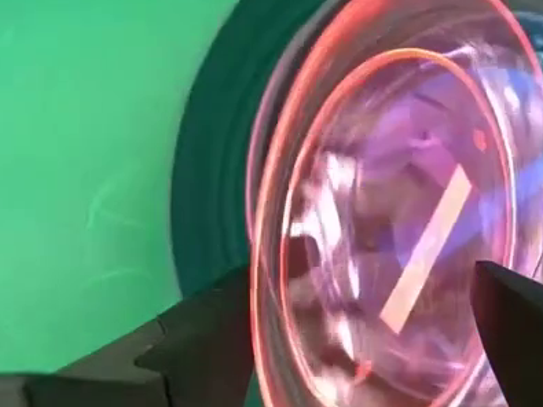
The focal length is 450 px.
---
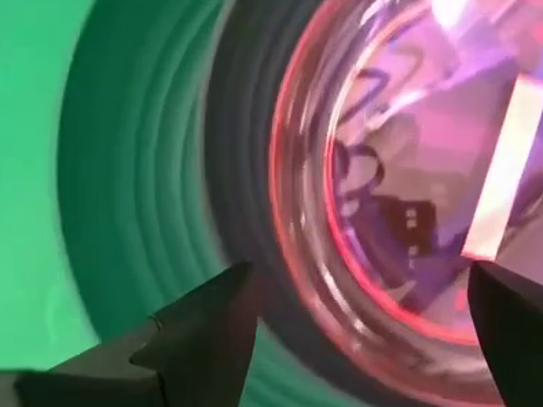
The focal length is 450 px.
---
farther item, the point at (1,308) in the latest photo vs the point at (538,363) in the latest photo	The point at (1,308) in the latest photo
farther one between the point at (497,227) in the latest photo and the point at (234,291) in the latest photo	The point at (497,227) in the latest photo
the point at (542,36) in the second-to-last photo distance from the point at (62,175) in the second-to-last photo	19.8 cm
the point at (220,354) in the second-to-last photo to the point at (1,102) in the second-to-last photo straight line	15.2 cm
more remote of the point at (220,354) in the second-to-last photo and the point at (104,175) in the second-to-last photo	The point at (104,175) in the second-to-last photo
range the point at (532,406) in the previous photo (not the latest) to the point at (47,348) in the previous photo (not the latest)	18.5 cm
